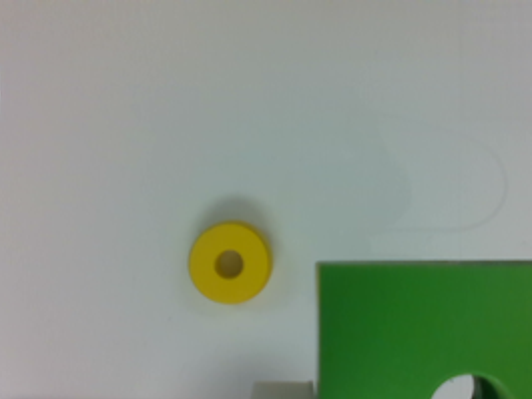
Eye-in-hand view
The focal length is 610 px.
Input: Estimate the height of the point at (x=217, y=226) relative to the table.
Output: 1.7 cm.
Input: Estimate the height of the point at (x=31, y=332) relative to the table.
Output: 0.0 cm.
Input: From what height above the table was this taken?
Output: 35.6 cm.
